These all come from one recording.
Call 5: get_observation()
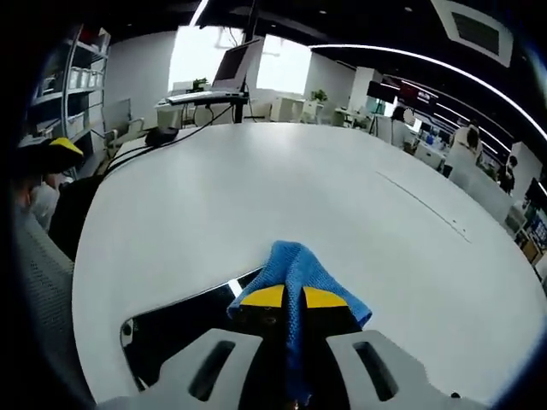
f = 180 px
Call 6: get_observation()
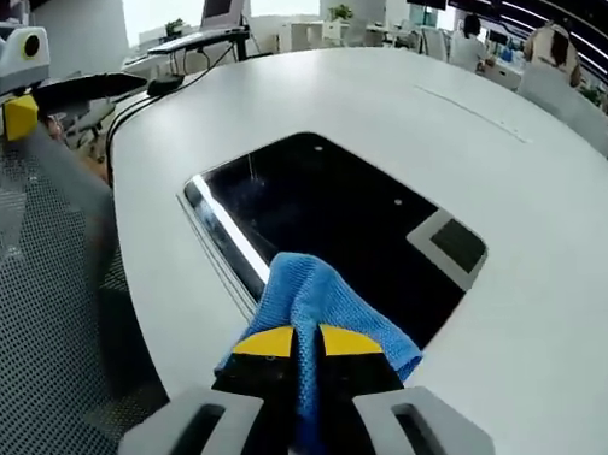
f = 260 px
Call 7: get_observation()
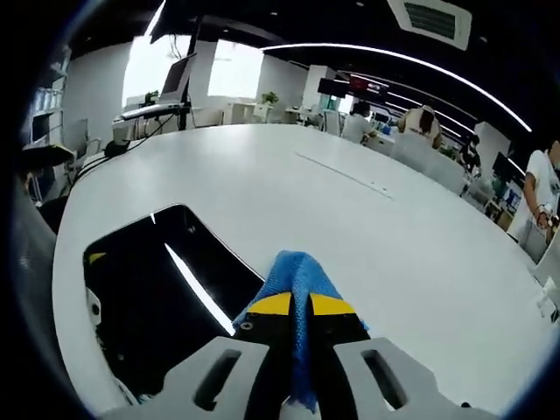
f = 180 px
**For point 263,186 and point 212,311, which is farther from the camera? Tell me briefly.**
Farther: point 263,186

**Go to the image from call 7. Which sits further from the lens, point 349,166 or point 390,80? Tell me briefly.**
I'd go with point 390,80.

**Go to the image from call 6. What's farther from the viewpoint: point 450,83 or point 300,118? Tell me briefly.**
Point 450,83 is further.

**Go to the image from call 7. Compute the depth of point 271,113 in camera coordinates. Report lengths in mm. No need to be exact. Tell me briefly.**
Its depth is about 3178 mm.

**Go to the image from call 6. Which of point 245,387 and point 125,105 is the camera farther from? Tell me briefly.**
Point 125,105 is further.

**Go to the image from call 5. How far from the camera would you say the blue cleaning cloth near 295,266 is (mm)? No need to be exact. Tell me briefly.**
Somewhere near 123 mm.

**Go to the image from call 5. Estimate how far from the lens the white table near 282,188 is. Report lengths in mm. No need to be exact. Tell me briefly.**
259 mm, roughly.

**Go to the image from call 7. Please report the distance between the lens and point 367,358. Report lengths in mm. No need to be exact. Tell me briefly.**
Its depth is about 49 mm.

